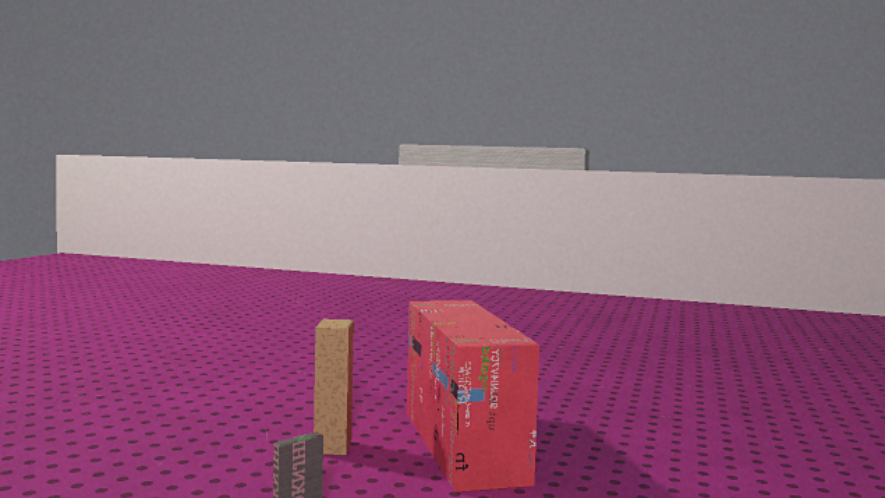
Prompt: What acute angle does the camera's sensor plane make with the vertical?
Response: About 7°.

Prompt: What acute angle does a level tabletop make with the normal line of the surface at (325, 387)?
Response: About 0°.

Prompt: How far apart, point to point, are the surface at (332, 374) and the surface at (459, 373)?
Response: About 9.9 centimetres.

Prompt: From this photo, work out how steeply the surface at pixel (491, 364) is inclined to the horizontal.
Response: About 90°.

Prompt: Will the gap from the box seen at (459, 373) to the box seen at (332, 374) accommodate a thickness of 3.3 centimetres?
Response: Yes.

